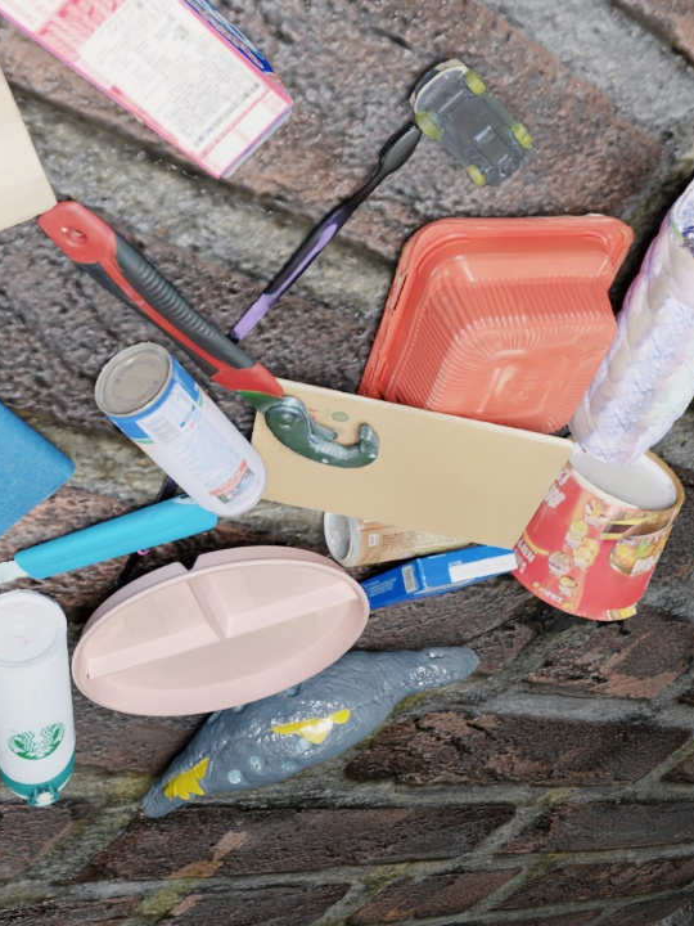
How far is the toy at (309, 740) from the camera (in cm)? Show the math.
Edges: (142, 800), (474, 652)
Actual size ≈ 33.7 cm
Size in the image = sqrt((474 - 142)^2 + (800 - 652)^2) = 363 px
Focal length ≈ 1180 px
Distance = focal length * actual size / size in the image = 1180 * 33.7 / 363 = 109.5 cm
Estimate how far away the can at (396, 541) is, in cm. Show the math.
Edges: (323, 514), (469, 544)
Actual size ≈ 11.7 cm
Size in the image = sqrt((469 - 323)^2 + (544 - 514)^2) = 149 px
Distance = focal length * actual size / size in the image = 1180 * 11.7 / 149 = 92.7 cm
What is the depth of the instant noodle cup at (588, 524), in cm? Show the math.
Edges: (652, 453), (579, 617)
Actual size ≈ 15.0 cm
Size in the image = sqrt((652 - 579)^2 + (617 - 453)^2) = 180 px
Distance = focal length * actual size / size in the image = 1180 * 15.0 / 180 = 98.3 cm
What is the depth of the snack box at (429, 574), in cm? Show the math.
Edges: (364, 591), (516, 557)
Actual size ≈ 13.0 cm
Size in the image = sqrt((516 - 364)^2 + (591 - 557)^2) = 156 px
Distance = focal length * actual size / size in the image = 1180 * 13.0 / 156 = 98.3 cm
